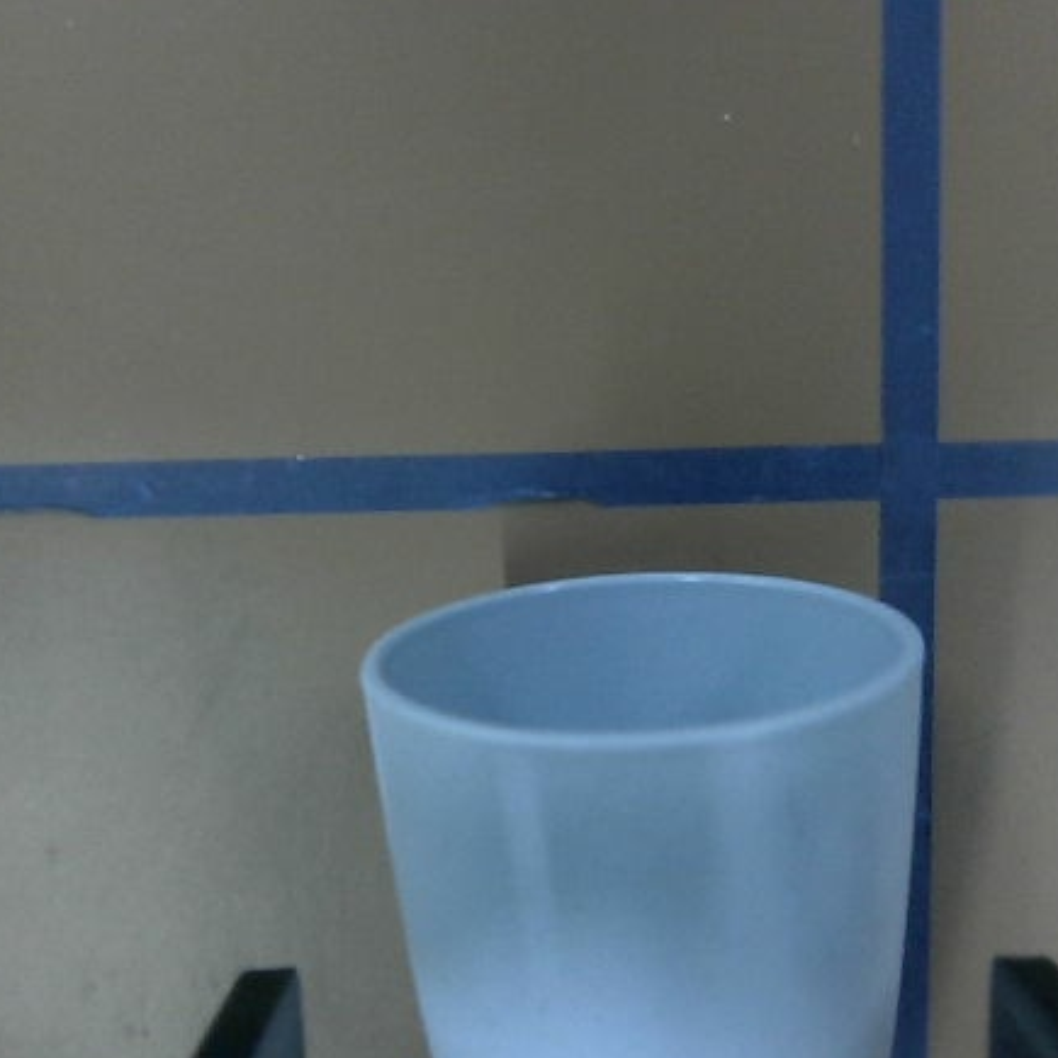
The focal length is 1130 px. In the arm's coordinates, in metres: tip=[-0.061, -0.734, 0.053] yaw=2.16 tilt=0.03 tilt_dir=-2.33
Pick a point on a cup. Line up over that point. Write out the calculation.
Cup: pixel (650, 774)
Where the gripper would land: (638, 988)
Offset right in the image ≈ 0.001 m
Offset up in the image ≈ 0.037 m
Image right, in the arm's axes = (cos(yaw), sin(yaw)) = (cos(2.16), sin(2.16)) = (-0.556, 0.831)
Image up, in the arm's axes = (-sin(yaw), cos(yaw)) = (-0.831, -0.556)
Move = offset right × image right + offset up × image up = 0.001 × (-0.556, 0.831) + 0.037 × (-0.831, -0.556) = (-0.031, -0.020) m
Goal = tip + move = (-0.061, -0.734) + (-0.031, -0.020) = (-0.092, -0.754) m
Length of the move = √((-0.031)² + (-0.020)²) = 0.037 m
Lined up already (within 0.02 m)? 0.037 ≥ 0.02, so no
